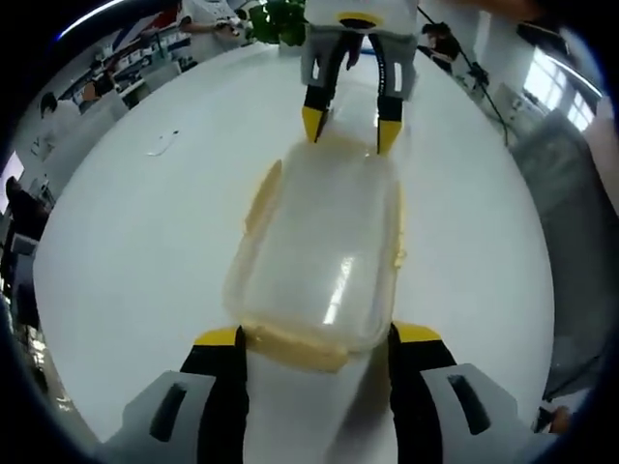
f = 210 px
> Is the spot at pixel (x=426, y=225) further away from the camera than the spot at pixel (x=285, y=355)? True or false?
True
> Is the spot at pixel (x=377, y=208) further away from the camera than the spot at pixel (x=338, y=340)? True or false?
True
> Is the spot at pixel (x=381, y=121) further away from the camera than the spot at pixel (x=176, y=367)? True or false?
True
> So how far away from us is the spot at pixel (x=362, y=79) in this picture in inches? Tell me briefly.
Somewhere near 13.3 in.
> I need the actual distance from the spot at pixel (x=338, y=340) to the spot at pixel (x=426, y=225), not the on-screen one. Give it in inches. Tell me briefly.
Straight line: 4.6 in.
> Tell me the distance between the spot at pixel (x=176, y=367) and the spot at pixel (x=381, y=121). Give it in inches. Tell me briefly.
I'd say 10.5 in.
